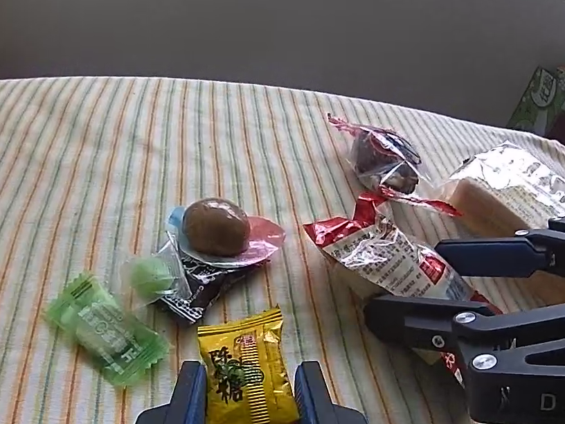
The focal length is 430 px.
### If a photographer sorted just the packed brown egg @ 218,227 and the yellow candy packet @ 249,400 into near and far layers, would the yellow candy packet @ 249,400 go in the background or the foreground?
the foreground

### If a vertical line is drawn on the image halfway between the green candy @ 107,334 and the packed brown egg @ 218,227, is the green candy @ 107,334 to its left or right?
left

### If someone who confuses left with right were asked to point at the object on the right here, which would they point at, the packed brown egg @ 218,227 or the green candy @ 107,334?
the green candy

